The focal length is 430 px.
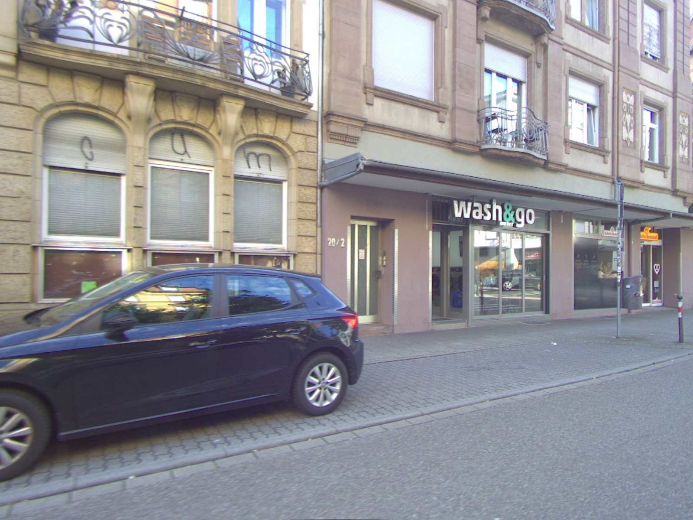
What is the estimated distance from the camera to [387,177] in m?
8.25

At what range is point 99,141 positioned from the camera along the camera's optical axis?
6641 mm

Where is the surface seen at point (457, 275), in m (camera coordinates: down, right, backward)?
(0.44, 3.28, -12.60)

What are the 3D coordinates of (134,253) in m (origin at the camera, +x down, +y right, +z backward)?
(-0.10, -3.35, -6.71)

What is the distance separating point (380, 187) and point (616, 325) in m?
6.83

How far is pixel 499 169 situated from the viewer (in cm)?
1114

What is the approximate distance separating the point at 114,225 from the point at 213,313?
4216mm

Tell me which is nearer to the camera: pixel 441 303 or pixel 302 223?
pixel 302 223

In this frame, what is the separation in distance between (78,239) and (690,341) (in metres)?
11.1

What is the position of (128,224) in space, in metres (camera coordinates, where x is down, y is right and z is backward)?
(-0.54, -3.42, -6.68)

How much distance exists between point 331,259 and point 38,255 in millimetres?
4707

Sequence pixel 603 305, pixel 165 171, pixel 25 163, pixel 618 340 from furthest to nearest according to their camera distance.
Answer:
pixel 603 305
pixel 618 340
pixel 165 171
pixel 25 163

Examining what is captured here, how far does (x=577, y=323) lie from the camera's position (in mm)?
10733

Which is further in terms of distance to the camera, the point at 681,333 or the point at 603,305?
the point at 603,305

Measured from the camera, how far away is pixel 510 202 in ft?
36.8

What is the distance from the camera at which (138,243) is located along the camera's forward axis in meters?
6.82

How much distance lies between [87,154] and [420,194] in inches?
253

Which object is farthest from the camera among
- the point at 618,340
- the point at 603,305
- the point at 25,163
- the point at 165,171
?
the point at 603,305

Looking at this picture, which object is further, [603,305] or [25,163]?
[603,305]

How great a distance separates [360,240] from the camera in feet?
33.0

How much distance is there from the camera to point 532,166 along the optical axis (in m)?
11.9

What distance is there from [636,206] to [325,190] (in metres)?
9.79

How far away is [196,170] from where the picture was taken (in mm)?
7600
